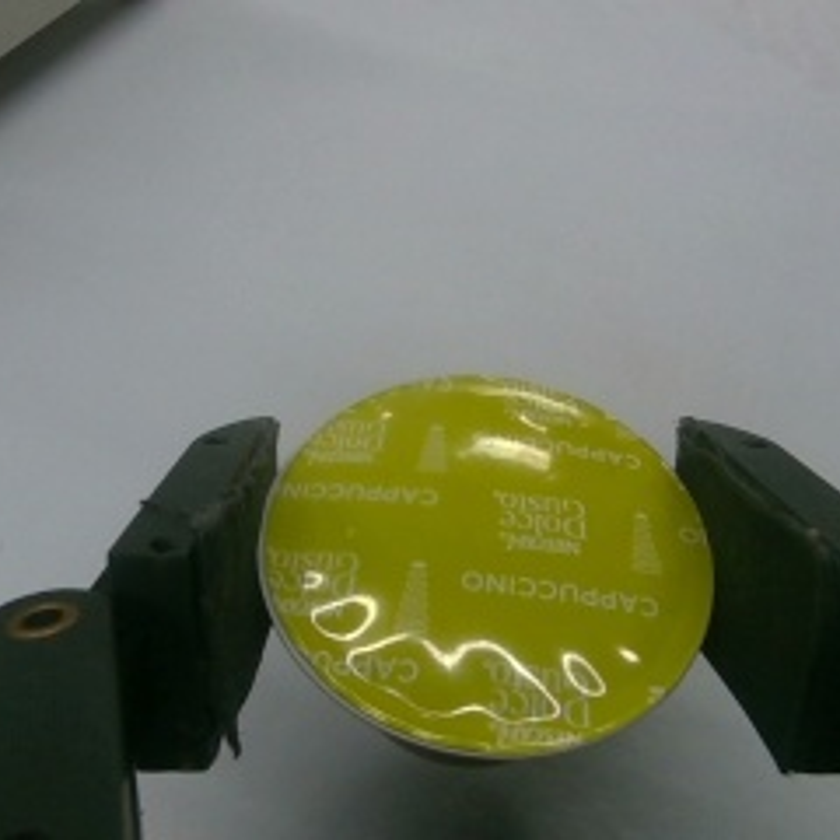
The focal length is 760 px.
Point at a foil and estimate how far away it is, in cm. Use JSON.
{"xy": [488, 558], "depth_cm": 8.5}
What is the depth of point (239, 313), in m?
0.187
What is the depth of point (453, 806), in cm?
12.0
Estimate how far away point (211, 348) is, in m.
0.179
